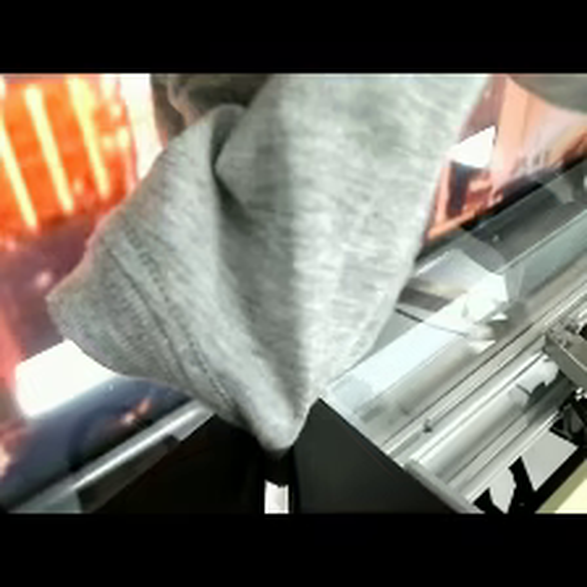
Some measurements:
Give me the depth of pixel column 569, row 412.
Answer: Looks like 62.1 cm.
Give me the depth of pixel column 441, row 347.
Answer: Looks like 40.4 cm.
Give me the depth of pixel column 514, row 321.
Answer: Looks like 47.3 cm.
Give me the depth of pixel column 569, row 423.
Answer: Looks like 62.8 cm.
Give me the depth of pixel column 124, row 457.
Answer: Looks like 25.9 cm.
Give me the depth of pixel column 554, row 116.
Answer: Looks like 35.8 cm.
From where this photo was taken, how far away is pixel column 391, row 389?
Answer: 38.5 cm, roughly.
